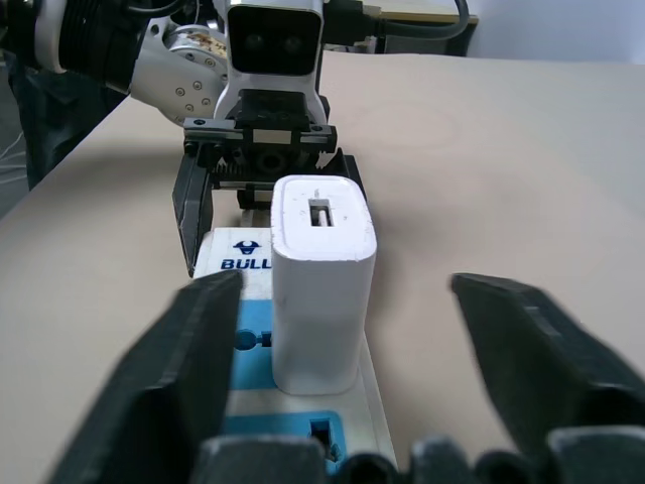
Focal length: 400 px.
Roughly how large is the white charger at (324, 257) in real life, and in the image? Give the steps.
Actual span ≈ 6.4 cm
Edges: (324, 175), (324, 394)
Span in the image = 394 - 175 = 219 px
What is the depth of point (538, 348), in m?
0.070
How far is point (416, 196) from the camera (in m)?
0.273
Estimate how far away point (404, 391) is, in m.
0.152
